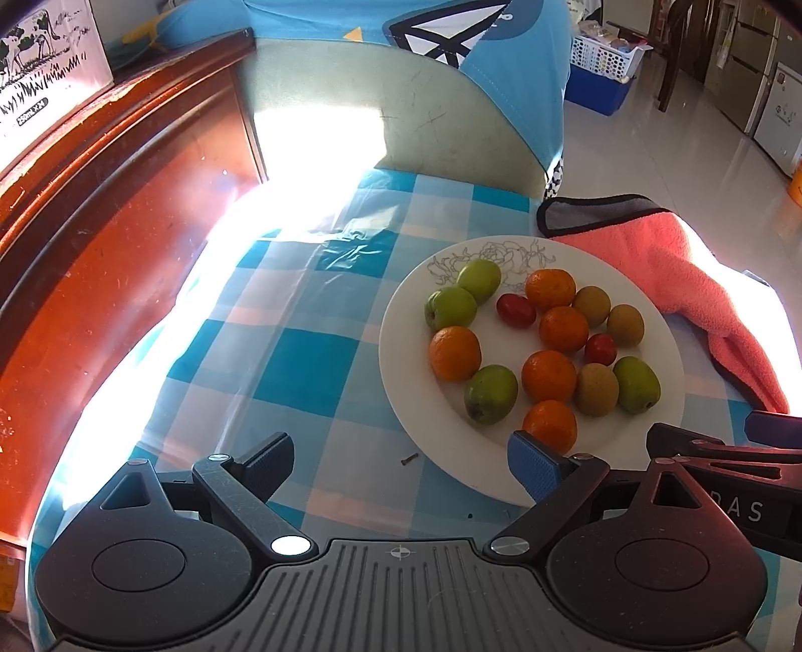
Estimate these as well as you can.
the small red oval fruit at 516,311 real width ... 3 centimetres
measured depth of the towel ... 27 centimetres
viewer distance to the green fruit at 639,385 ... 18 centimetres
